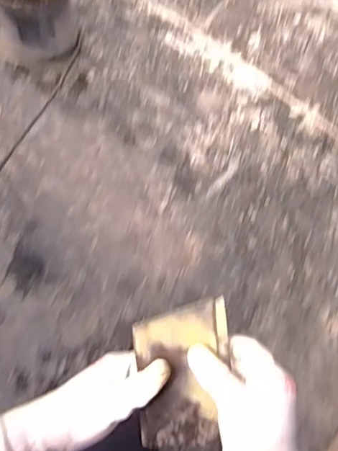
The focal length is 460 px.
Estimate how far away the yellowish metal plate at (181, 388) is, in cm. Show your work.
Edges: (180, 307), (180, 447)
Actual size ≈ 12.4 cm
Apparent size = 447 − 307 = 140 px
Distance = focal length × actual size ÷ apparent size = 460 × 12.4 ÷ 140 = 40.7 cm
